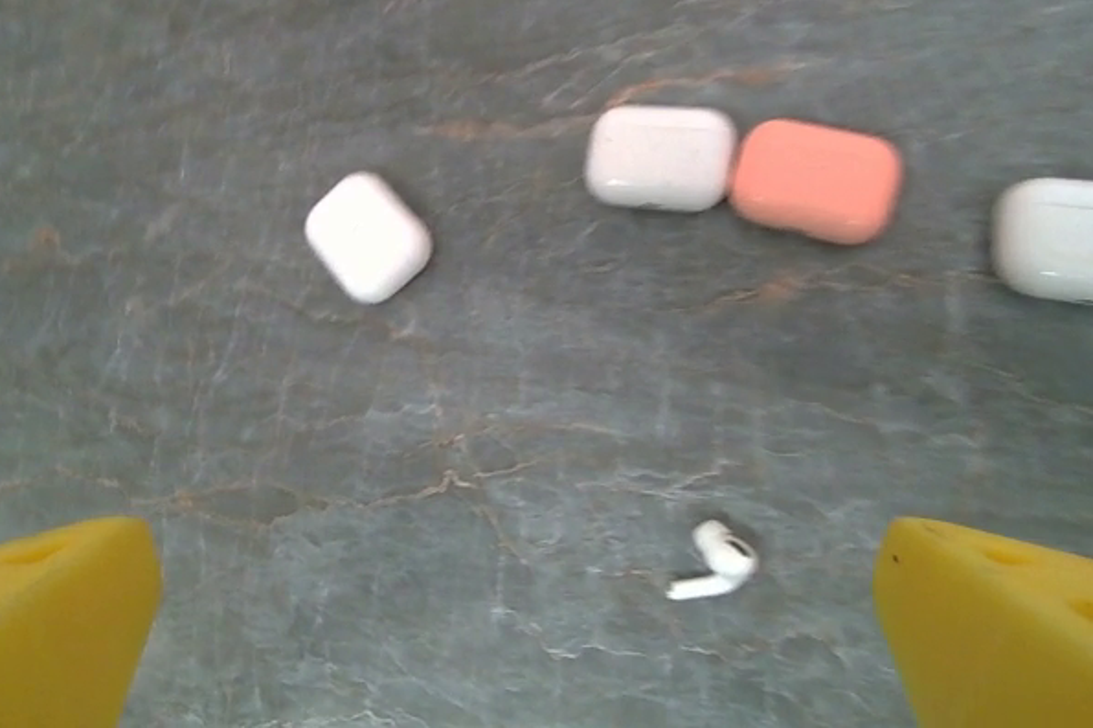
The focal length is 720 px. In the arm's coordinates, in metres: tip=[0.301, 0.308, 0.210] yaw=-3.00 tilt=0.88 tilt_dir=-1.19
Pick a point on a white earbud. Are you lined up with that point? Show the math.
White earbud: at (713, 561)
Spot straight below the gripper: (658, 568)
Error right in the image ~ 0.021 m
Error up in the image ~ 0.002 m
Image right, in the arm's axes = (cos(yaw), sin(yaw)) = (cos(-3.00), sin(-3.00)) = (-0.990, -0.141)
Image up, in the arm's axes = (-sin(yaw), cos(yaw)) = (0.141, -0.990)
Move = error right * image right + error up * image up = 0.021 * (-0.990, -0.141) + 0.002 * (0.141, -0.990) = (-0.021, -0.005) m
Goal = tip + move = (0.301, 0.308) + (-0.021, -0.005) = (0.280, 0.303) m
Distance to move = sqrt((-0.021)**2 + (-0.005)**2) = 0.022 m
Lined up (within 0.02 m)? 0.022 >= 0.02, so no
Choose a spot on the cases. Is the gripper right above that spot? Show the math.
Cases: at (658, 157)
Spot straight below the gripper: (658, 568)
Error right in the image ~ 0.014 m
Error up in the image ~ 0.157 m
Image right, in the arm's axes = (cos(yaw), sin(yaw)) = (cos(-3.00), sin(-3.00)) = (-0.990, -0.141)
Image up, in the arm's axes = (-sin(yaw), cos(yaw)) = (0.141, -0.990)
Move = error right * image right + error up * image up = 0.014 * (-0.990, -0.141) + 0.157 * (0.141, -0.990) = (0.008, -0.157) m
Goal = tip + move = (0.301, 0.308) + (0.008, -0.157) = (0.309, 0.151) m
Distance to move = sqrt(0.008**2 + (-0.157)**2) = 0.157 m
Lined up (within 0.02 m)? 0.157 >= 0.02, so no
